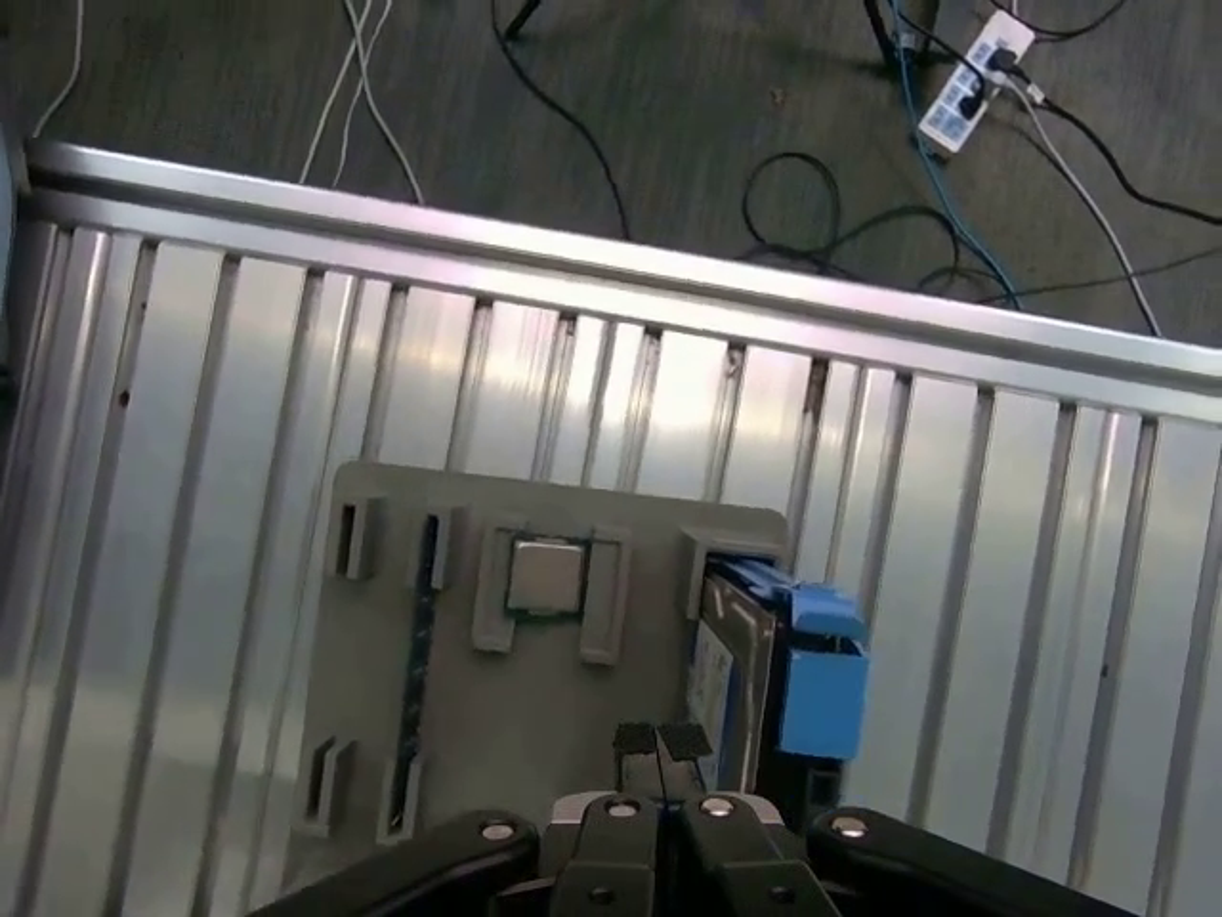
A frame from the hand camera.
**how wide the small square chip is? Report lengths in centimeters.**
Approximately 3.1 cm

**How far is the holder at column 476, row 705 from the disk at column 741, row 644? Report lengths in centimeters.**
Approximately 16.2 cm

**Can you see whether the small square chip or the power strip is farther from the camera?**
The power strip

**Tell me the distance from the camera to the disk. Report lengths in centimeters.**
Approximately 22.3 cm

